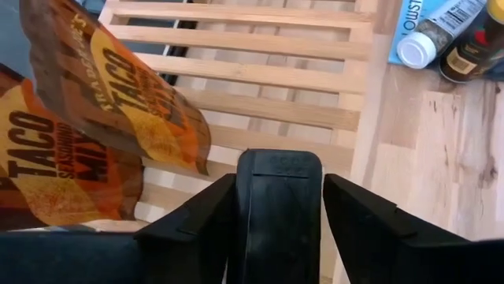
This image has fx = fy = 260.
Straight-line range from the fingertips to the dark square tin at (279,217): 0.028 m.
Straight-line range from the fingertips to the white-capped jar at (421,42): 0.301 m.
